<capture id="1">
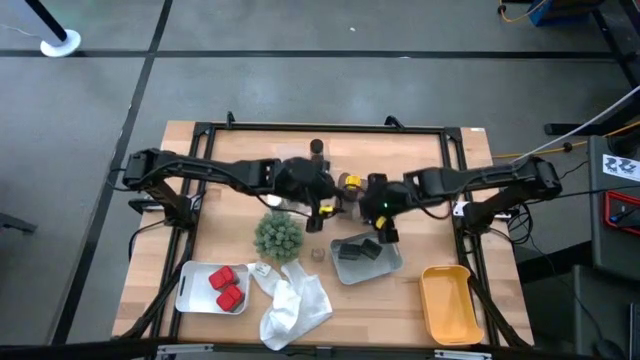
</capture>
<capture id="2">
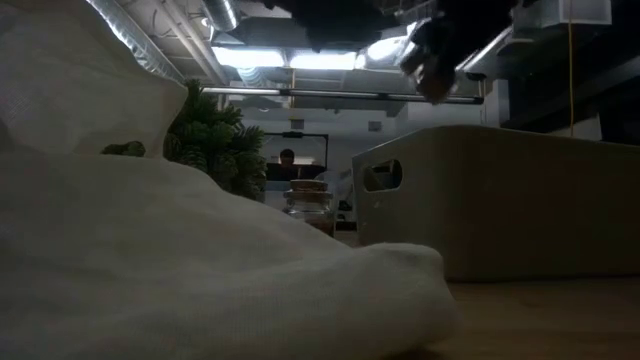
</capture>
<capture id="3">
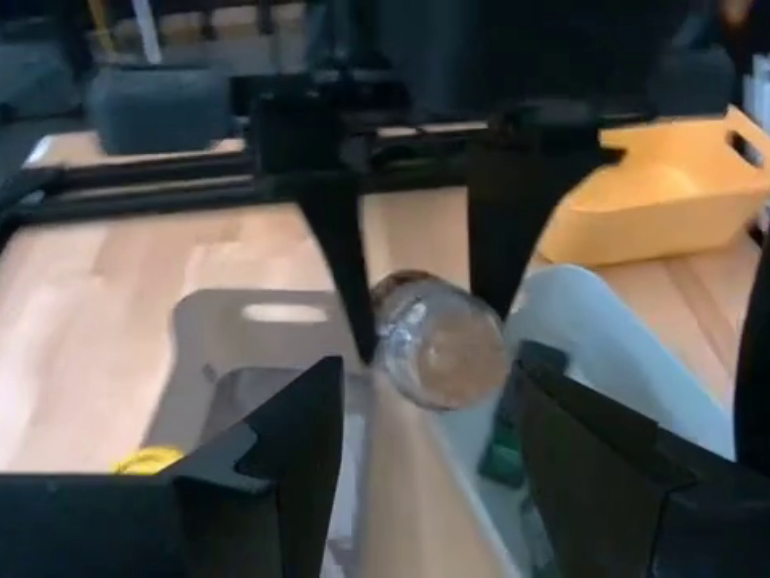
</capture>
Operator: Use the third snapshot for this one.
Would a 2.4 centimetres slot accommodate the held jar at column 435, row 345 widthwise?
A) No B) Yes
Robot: A)
